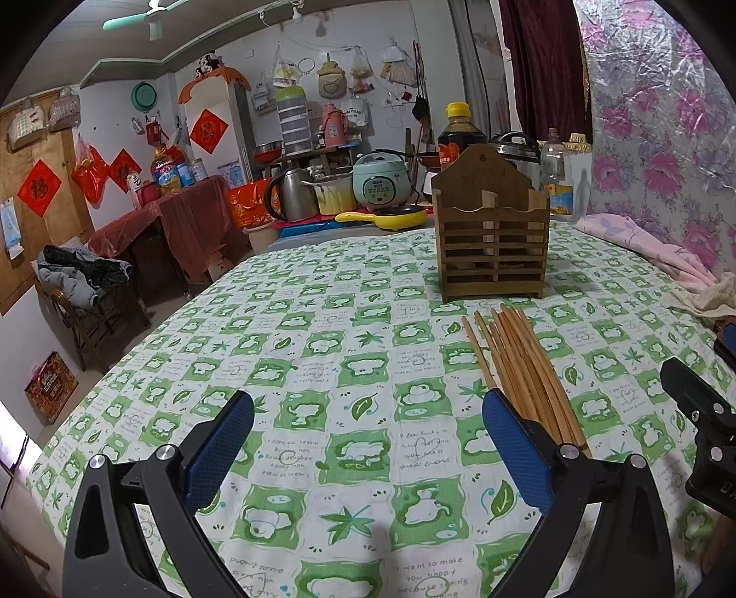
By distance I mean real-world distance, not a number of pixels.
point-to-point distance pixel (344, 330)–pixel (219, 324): 197 mm
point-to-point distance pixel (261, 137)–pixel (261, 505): 2812 mm
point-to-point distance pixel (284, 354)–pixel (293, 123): 2177 mm
